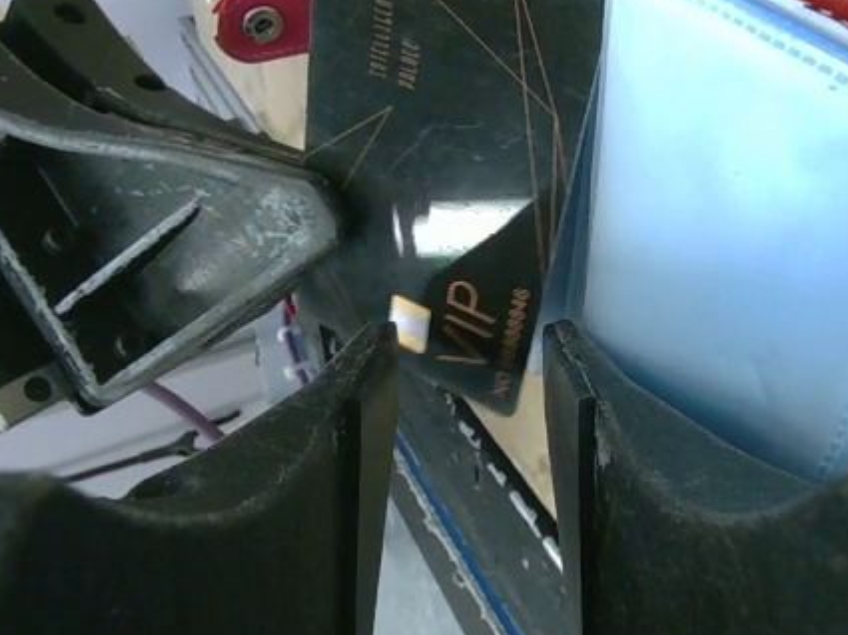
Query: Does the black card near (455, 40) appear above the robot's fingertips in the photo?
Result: Yes.
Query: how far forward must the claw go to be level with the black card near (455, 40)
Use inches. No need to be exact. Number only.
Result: 1
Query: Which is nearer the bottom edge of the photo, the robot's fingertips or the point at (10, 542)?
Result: The point at (10, 542).
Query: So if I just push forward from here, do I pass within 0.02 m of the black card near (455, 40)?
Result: No.
